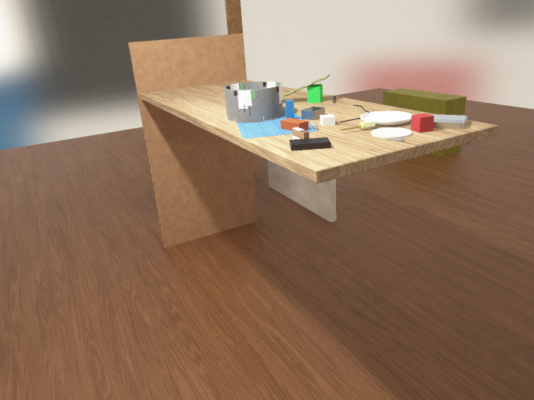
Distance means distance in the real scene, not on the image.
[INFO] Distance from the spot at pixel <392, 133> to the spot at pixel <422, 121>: 0.080 m
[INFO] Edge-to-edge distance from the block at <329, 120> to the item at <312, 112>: 0.051 m
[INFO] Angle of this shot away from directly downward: 67°
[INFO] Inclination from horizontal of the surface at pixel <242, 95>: 90°
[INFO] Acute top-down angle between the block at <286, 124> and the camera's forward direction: 40°
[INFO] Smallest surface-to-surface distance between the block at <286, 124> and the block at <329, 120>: 0.055 m
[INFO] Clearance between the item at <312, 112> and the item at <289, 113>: 0.023 m
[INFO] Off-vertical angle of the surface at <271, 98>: 1°
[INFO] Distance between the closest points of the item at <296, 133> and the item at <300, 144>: 0.011 m
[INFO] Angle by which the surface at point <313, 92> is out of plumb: 0°
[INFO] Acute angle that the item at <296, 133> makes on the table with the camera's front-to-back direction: 24°
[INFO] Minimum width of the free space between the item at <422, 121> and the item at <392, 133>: 0.012 m
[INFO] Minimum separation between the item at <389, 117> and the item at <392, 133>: 0.017 m
